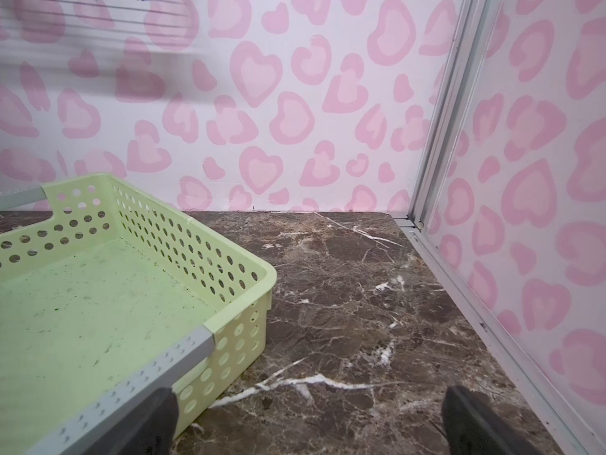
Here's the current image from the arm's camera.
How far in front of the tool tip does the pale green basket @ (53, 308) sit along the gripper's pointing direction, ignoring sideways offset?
15.0 cm.

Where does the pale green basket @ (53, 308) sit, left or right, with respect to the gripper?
Left.

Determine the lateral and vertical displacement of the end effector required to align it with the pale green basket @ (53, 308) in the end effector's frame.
24.9 cm to the left; 8.2 cm down.

